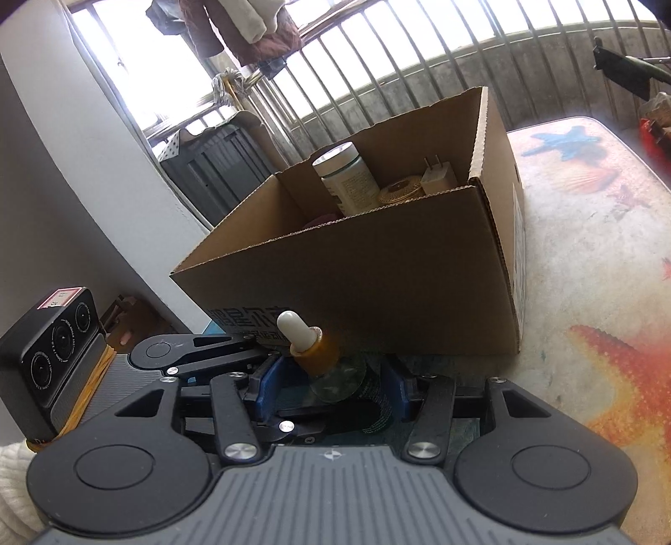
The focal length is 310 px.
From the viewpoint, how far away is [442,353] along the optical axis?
189 mm

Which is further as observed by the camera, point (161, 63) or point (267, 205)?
point (161, 63)

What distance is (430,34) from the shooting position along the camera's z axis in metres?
1.09

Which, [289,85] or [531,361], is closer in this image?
[531,361]

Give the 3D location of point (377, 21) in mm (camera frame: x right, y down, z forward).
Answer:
(214, -1316, 1134)

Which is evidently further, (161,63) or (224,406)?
(161,63)

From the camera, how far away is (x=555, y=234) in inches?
8.03

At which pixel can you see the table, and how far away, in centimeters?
[587, 260], 16.8 centimeters

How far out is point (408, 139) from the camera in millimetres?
298

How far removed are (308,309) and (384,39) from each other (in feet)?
5.32

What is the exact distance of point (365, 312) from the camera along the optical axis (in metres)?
0.19

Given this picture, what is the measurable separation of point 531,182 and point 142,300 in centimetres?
118.7

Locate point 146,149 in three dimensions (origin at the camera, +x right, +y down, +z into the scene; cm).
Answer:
(-68.5, -49.3, 91.1)

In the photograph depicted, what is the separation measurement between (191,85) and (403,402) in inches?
91.25

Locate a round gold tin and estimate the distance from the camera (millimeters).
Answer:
(401,190), 301 millimeters

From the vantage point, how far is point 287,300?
21.9 cm

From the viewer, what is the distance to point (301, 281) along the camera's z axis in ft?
0.63

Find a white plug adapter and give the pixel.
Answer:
(436, 178)

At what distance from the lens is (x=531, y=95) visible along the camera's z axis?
107.9 centimetres

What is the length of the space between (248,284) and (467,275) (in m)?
0.15
